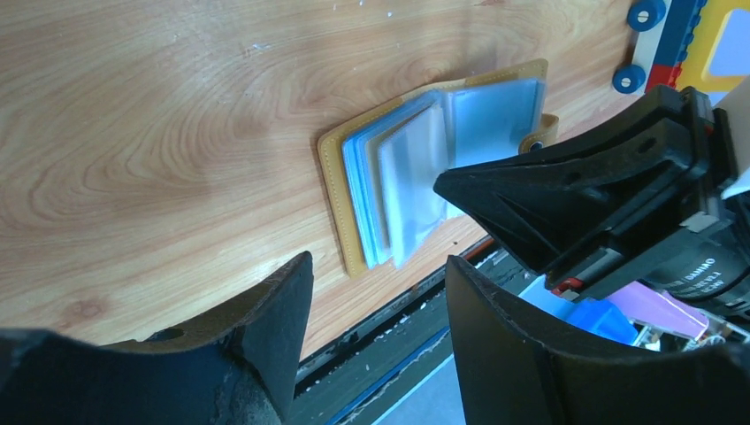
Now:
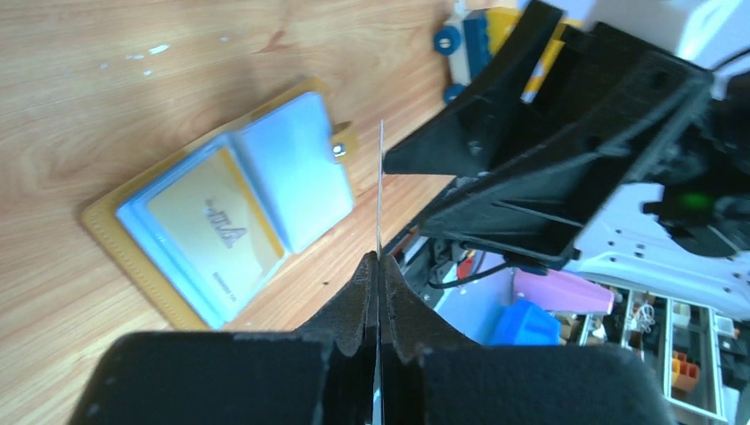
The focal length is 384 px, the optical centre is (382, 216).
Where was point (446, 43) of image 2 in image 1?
[644, 17]
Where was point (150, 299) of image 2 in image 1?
[335, 226]
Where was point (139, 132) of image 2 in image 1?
[368, 72]
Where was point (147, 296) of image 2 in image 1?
[332, 223]
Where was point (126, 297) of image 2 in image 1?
[318, 221]
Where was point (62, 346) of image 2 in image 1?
[269, 251]
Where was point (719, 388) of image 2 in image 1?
out of view
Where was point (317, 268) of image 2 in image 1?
[451, 229]
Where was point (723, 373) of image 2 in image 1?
out of view
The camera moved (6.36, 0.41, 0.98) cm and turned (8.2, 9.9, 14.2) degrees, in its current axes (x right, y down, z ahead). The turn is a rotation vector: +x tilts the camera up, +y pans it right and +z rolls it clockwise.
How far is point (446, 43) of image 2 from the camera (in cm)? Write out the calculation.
Same point in image 1: (644, 17)
Lens distortion: small
Corrected for the turn = (644, 17) rotated by (-8.2, -9.9, -14.2) degrees = (503, 53)
Shift in x = 503 - 446 = 57 px
Pixels from centre = 503 - 382 = 121 px
Depth = (focal length · move right - pixels from centre · move ahead) / shift = (384 · 6.36 - 121 · 0.98) / 57 = (2442.24 - 118.58) / 57 = 2323.66 / 57 = 40.8 cm
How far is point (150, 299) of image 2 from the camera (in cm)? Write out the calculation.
Same point in image 1: (335, 226)
Lens distortion: small
Corrected for the turn = (335, 226) rotated by (-8.2, -9.9, -14.2) degrees = (276, 303)
Shift in x = 276 - 150 = 126 px
Pixels from centre = 276 - 382 = -106 px
Depth = (focal length · move right - pixels from centre · move ahead) / shift = (384 · 6.36 - (-106) · 0.98) / 126 = (2442.24 - (-103.88)) / 126 = 2546.12 / 126 = 20.2 cm
